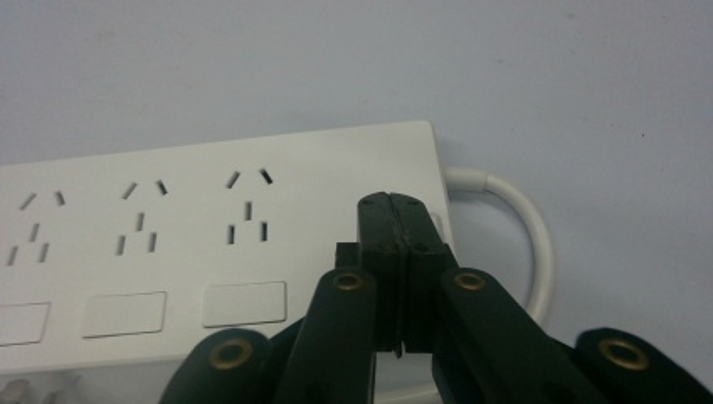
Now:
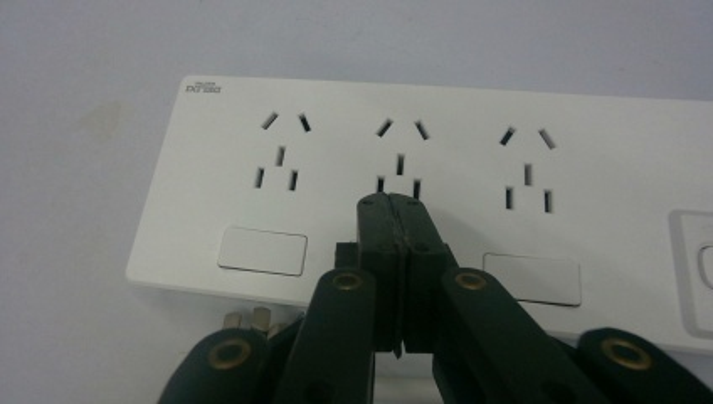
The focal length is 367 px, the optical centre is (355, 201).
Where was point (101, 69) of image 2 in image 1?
out of view
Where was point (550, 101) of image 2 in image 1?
[271, 143]
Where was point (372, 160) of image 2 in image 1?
[116, 222]
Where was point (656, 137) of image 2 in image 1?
[355, 159]
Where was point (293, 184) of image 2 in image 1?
[47, 256]
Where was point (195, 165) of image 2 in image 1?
out of view
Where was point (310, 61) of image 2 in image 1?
[101, 138]
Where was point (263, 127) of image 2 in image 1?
[21, 208]
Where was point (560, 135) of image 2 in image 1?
[278, 171]
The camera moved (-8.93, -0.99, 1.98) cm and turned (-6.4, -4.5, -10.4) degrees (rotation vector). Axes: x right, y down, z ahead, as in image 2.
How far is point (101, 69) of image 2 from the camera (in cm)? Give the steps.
Same point in image 1: out of view, so can't triangulate
Depth by eye ≈ 18.9 cm
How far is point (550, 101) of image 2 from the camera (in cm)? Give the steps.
Same point in image 1: (271, 143)
Lens distortion: small
With the camera's turn undone = (271, 143) rotated by (6.4, 4.5, 10.4) degrees = (315, 89)
Shift in x = 315 − 550 = -235 px
Pixels from centre = 315 − 355 = -40 px
Depth = (focal length × move right − pixels from centre × move ahead) / shift = (367 × (-8.93) − (-40) × 1.98) / (-235) = (-3277.31 − (-79.2)) / (-235) = -3198.11 / (-235) = 13.6 cm
